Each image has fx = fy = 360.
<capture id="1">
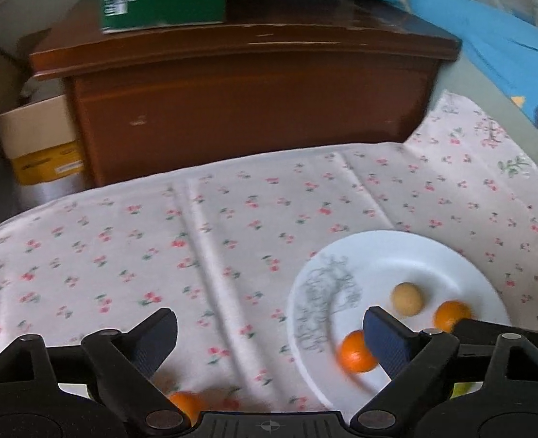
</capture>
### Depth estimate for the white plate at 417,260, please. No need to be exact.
32 cm

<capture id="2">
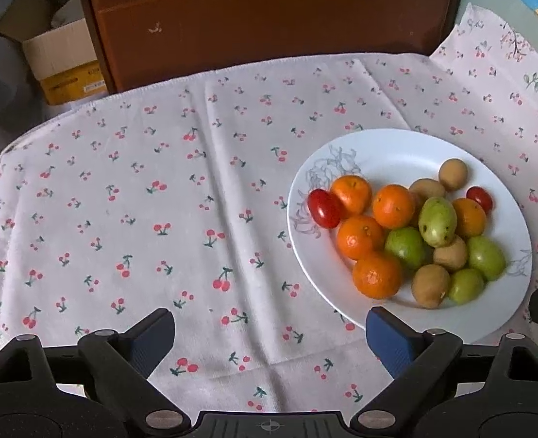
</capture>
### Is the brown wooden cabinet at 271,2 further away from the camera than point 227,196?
Yes

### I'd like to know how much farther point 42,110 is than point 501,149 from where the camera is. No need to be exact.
17 cm

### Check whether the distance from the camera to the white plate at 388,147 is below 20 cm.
No

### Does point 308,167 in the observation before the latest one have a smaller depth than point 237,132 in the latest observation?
No

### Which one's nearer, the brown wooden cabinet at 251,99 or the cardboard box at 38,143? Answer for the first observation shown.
The brown wooden cabinet

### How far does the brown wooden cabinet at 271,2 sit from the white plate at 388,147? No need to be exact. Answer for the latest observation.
20 cm

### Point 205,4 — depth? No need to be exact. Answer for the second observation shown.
32 cm

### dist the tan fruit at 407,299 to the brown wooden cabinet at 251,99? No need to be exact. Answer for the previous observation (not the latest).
25 cm

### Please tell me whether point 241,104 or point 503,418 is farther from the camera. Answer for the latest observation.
Point 241,104

